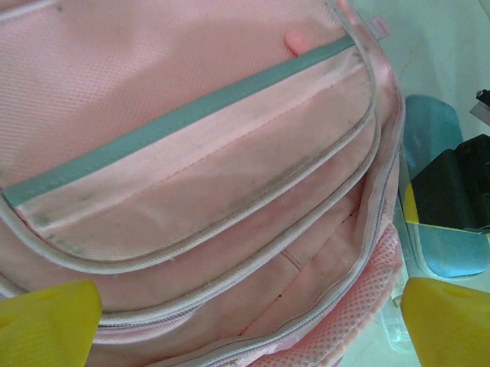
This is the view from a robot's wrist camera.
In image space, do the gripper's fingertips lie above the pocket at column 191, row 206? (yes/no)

no

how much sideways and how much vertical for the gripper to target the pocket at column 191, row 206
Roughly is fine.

3 centimeters left / 0 centimeters up

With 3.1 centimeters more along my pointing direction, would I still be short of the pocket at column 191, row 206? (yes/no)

yes

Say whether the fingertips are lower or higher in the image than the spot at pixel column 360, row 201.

lower

